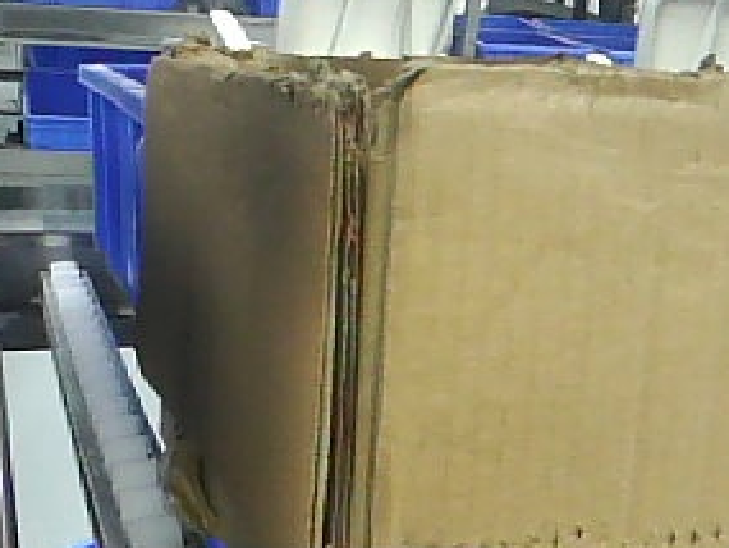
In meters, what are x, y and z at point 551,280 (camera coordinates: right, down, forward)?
(0.051, 0.002, 0.350)

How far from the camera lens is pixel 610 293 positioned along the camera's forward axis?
35.7 centimetres

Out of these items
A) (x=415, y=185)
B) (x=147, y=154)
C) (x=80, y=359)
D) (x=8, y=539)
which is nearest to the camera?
(x=415, y=185)

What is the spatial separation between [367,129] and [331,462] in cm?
9.3

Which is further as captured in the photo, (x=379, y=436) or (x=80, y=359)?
(x=80, y=359)

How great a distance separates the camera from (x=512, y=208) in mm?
341

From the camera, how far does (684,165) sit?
357 millimetres

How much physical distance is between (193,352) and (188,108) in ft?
0.310

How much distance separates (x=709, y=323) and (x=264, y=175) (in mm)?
142

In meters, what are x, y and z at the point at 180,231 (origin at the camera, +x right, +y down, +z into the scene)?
(-0.073, -0.017, 0.499)

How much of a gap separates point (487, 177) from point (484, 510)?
96 millimetres

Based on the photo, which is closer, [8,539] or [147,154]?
[8,539]

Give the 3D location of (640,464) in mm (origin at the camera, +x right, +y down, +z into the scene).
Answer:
(81, 56, 375)

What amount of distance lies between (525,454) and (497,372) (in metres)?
0.027

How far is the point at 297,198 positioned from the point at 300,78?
0.037 m

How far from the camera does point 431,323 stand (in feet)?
1.117

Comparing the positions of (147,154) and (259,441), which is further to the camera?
(147,154)

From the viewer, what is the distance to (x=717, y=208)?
1.191ft

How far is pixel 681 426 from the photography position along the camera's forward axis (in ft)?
1.236

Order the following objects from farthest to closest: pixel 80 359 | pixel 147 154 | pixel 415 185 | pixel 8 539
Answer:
pixel 80 359, pixel 147 154, pixel 8 539, pixel 415 185

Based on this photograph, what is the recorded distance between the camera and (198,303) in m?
0.481

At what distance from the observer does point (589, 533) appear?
1.227 ft

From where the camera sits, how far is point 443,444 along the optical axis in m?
0.350
